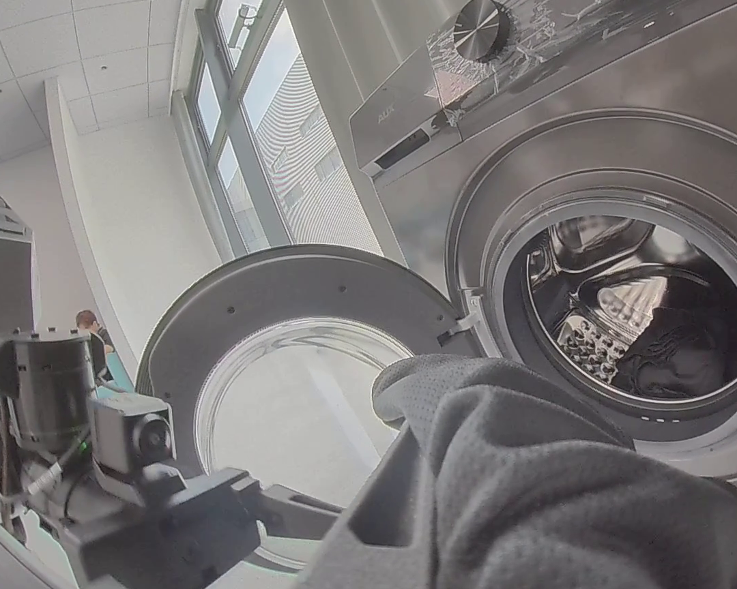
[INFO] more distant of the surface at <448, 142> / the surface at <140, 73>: The surface at <140, 73>
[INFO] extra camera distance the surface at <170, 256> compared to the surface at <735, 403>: 3227 mm
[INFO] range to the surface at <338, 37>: 933 mm
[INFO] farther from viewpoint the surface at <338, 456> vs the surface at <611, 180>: The surface at <338, 456>
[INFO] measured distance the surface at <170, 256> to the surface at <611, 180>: 3921 mm
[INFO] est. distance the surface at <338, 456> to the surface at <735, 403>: 454 mm
